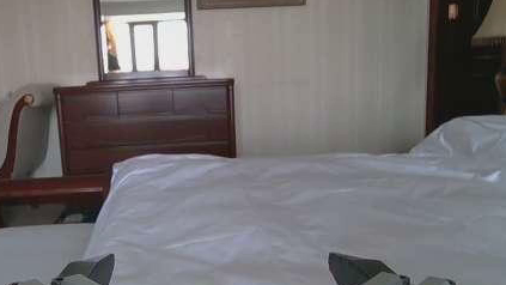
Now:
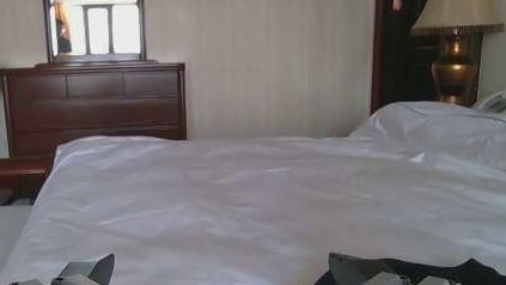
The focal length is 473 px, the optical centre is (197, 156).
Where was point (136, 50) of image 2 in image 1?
[185, 67]
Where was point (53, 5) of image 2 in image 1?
[103, 24]
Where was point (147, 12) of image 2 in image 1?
[195, 29]
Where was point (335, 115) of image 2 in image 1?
[388, 128]
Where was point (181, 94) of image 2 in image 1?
[230, 109]
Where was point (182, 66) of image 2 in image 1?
[231, 81]
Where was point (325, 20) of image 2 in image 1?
[377, 32]
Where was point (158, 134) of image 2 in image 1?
[207, 150]
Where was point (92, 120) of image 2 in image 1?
[142, 136]
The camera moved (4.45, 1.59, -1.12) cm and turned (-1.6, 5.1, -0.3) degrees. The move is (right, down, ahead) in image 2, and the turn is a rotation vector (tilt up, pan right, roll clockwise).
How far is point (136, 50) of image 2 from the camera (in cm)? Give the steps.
Match in image 1: (185, 67)
Lens distortion: small
With the camera's turn undone = (185, 67) rotated by (1.6, -5.1, 0.3) degrees = (143, 52)
Parallax in x = 143 - 136 = 7 px, too small to triangulate
Estimated depth ≈ 336.6 cm
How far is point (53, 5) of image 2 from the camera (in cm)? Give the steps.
Match in image 1: (103, 24)
Lens distortion: small
With the camera's turn undone = (103, 24) rotated by (1.6, -5.1, 0.3) degrees = (58, 6)
Parallax in x = 58 - 53 = 5 px, too small to triangulate
Estimated depth ≈ 321.7 cm
